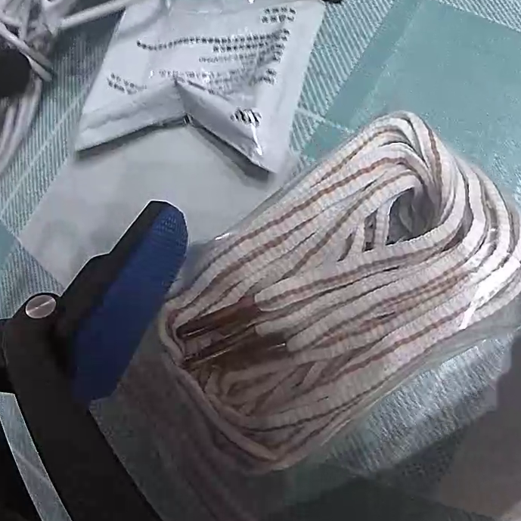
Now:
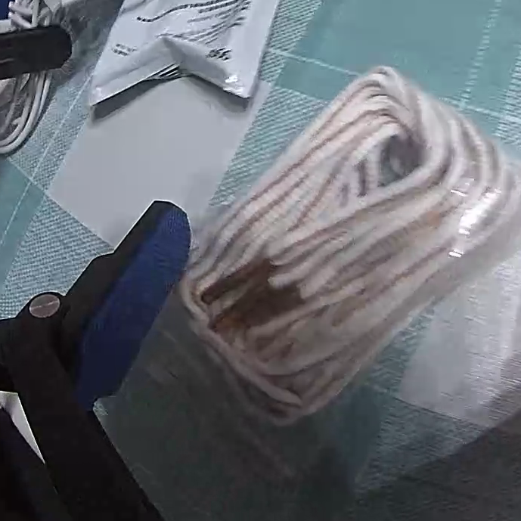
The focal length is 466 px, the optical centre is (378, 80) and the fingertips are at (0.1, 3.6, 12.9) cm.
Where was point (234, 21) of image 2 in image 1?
[262, 74]
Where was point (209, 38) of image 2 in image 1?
[228, 87]
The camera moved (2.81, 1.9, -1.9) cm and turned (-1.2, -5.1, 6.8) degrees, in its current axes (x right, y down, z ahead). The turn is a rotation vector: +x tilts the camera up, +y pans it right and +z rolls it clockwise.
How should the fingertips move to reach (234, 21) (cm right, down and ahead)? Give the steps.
Match in image 1: (262, 74)
Lens distortion: small
With the camera's turn undone = (262, 74) rotated by (1.2, 5.1, -6.8) degrees = (305, 76)
Shift in x = 305 − 234 = 71 px
Pixels from centre = 305 − 378 = -73 px
Depth = (focal length × move right − pixels from centre × move ahead) / shift = (466 × 2.81 − (-73) × (-1.9)) / 71 = (1309.46 − 138.7) / 71 = 1170.76 / 71 = 16.5 cm
Right of the camera ≈ -5.3 cm
Down from the camera ≈ -2.2 cm
Offset = (right, down, depth) − fingertips = (-5.3, -2.2, 16.5) − (0.1, 3.6, 12.9) = (-5.4, -5.8, 3.6) cm
Between the fingers? no
